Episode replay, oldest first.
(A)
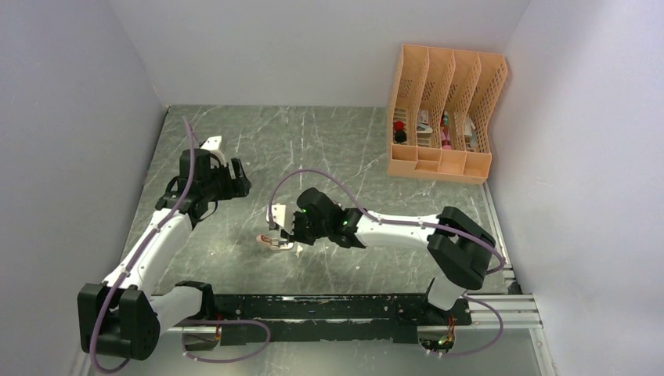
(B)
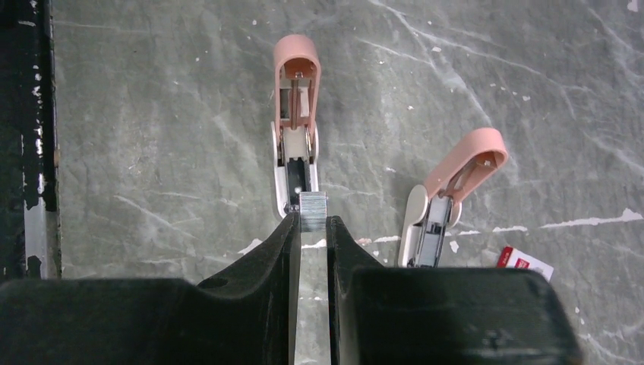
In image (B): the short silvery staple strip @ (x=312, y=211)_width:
12 mm.
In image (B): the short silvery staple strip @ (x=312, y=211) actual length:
18 mm.
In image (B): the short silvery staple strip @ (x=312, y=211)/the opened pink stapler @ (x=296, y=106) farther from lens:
The opened pink stapler.
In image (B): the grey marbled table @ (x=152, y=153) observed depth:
203 mm.
